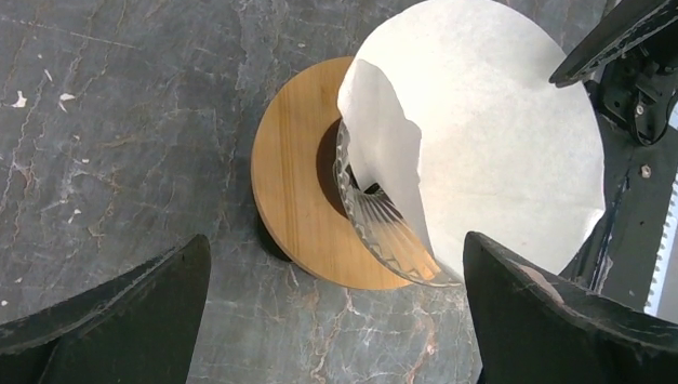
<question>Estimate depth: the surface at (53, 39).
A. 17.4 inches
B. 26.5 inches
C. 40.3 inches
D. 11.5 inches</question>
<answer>D. 11.5 inches</answer>
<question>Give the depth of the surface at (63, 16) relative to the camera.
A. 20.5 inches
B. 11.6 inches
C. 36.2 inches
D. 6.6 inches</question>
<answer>B. 11.6 inches</answer>
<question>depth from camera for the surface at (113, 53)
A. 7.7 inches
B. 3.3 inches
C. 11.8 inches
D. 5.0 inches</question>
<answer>C. 11.8 inches</answer>
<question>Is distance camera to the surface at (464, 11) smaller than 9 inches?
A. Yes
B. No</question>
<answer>A. Yes</answer>
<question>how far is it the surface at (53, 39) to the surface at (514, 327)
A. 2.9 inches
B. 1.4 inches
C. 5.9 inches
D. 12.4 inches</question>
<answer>D. 12.4 inches</answer>
